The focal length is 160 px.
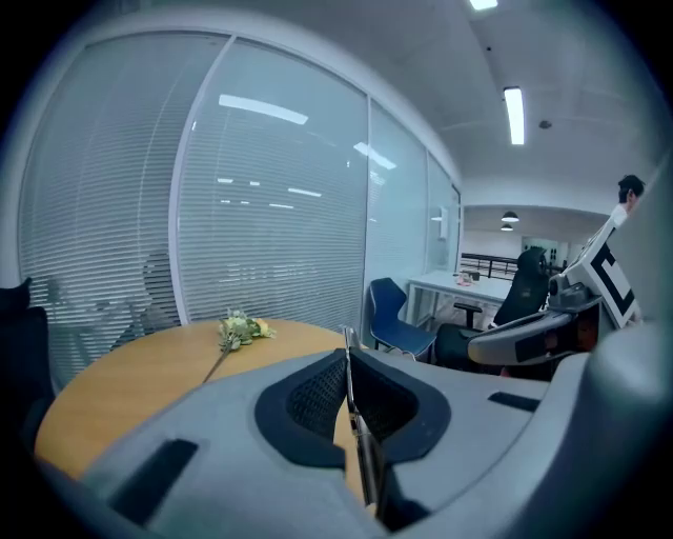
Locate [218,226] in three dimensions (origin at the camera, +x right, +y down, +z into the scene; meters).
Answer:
(-0.522, -0.184, 0.570)

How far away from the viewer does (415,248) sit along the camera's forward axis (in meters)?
1.609

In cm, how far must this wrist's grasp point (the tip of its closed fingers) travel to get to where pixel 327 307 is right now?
91.0

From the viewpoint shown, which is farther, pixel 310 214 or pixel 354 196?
pixel 354 196

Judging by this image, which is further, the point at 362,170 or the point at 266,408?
the point at 362,170

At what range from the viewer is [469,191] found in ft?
8.829

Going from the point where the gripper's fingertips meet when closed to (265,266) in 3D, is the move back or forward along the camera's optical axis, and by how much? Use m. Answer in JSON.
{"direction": "forward", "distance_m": 0.616}

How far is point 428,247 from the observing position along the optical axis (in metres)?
1.820

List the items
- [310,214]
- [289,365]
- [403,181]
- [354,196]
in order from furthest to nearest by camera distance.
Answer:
[403,181] → [354,196] → [310,214] → [289,365]

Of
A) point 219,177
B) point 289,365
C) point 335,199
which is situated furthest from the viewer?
point 335,199

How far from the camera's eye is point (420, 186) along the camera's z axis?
1542 millimetres

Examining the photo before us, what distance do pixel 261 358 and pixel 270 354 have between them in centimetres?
3.3

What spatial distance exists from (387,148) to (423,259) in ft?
4.090

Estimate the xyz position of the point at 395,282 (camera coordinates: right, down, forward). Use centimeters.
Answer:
(52.0, 12.1, 143.2)

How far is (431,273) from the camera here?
1.933 meters

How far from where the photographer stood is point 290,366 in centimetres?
7.6

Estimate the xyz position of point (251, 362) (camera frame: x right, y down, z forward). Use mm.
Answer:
(-253, 266, 382)

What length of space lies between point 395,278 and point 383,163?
1002 mm

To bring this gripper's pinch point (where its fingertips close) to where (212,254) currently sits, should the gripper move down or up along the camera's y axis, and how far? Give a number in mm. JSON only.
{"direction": "up", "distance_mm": 120}

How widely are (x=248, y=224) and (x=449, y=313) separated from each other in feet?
10.143

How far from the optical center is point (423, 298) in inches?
73.17

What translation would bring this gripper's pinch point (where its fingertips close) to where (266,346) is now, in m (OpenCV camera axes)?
(-0.250, 0.200, 0.354)

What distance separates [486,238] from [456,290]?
11.542ft

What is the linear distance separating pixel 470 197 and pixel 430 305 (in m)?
2.646

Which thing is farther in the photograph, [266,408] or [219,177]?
[219,177]

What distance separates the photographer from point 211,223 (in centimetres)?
55.1

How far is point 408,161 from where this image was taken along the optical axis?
4.453 ft
